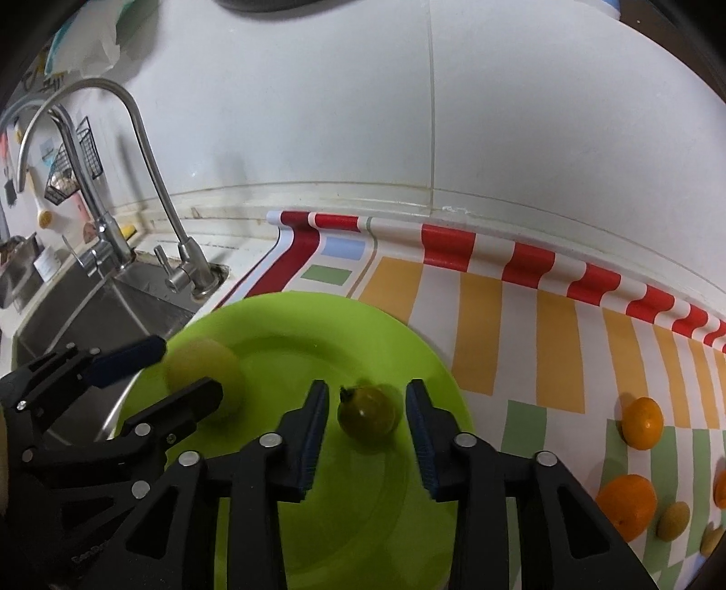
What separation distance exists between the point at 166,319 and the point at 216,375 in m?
0.186

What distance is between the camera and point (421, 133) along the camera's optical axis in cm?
17.6

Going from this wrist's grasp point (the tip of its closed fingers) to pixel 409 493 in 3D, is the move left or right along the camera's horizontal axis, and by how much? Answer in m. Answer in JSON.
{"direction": "right", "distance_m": 0.018}

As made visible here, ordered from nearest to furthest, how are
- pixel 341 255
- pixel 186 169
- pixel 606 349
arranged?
pixel 606 349 → pixel 341 255 → pixel 186 169

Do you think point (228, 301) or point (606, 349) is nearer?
point (606, 349)

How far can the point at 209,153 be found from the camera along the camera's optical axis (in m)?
0.248

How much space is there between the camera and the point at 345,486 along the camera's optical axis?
116mm

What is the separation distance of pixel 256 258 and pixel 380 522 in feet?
0.847

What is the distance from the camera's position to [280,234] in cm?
27.9

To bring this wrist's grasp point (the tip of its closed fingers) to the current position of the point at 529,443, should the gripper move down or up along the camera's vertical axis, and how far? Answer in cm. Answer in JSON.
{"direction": "down", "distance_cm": 3.6}

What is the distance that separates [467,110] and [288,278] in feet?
0.656

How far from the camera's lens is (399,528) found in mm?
95

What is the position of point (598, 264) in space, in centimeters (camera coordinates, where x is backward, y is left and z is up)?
(-16.6, -18.7, 3.9)

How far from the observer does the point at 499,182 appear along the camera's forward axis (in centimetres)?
18.0

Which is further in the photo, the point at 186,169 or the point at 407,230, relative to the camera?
the point at 186,169

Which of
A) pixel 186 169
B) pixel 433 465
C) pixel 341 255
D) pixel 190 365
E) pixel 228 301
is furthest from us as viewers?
pixel 186 169

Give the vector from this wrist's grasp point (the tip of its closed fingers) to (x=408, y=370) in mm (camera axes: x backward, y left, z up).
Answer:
(-18, -21, 6)

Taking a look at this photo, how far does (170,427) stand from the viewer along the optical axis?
0.082 metres

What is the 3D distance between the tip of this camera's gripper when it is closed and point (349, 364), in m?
0.036

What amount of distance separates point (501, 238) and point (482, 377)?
0.106m

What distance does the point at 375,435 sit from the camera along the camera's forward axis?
0.405 ft

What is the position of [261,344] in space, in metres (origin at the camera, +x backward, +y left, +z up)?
(-0.177, 0.071, -0.022)

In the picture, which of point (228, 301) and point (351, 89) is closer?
point (351, 89)

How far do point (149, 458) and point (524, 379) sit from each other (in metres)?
0.195

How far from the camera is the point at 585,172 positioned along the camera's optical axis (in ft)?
0.459

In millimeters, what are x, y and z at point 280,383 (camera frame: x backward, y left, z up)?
(-160, 52, -43)

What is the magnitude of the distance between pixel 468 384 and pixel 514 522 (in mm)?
87
